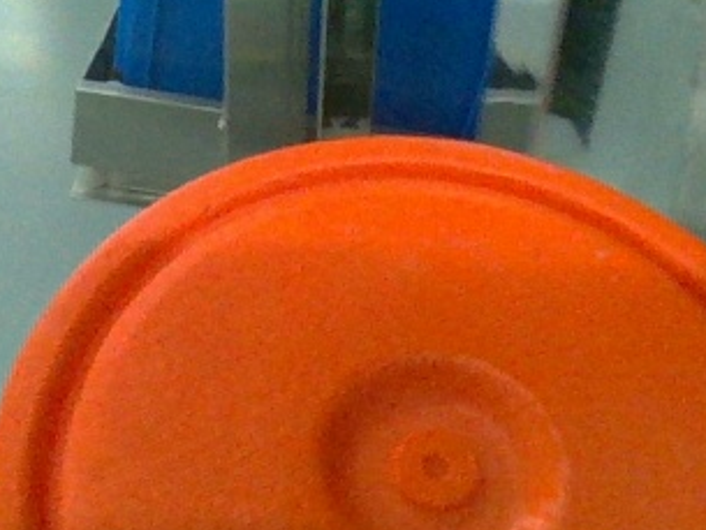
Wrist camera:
Comparing how far the round orange capacitor seen at column 443, row 498 and the spot at pixel column 140, row 52 are from the camera, the nearer is the round orange capacitor seen at column 443, row 498.
Given the spot at pixel column 408, row 172 and the spot at pixel column 297, row 3, the farther one from the lens is the spot at pixel column 297, row 3.
The estimated depth of the spot at pixel column 350, row 491 from the camera is seven centimetres.
Of the spot at pixel column 362, row 112 and the spot at pixel column 420, row 267, the lower depth value goes to the spot at pixel column 420, row 267.
From where the picture was taken, the spot at pixel column 552, row 267 is about seven centimetres away.
The distance of the round orange capacitor seen at column 443, row 498 from the spot at pixel column 362, row 112 is about sixty-three centimetres.
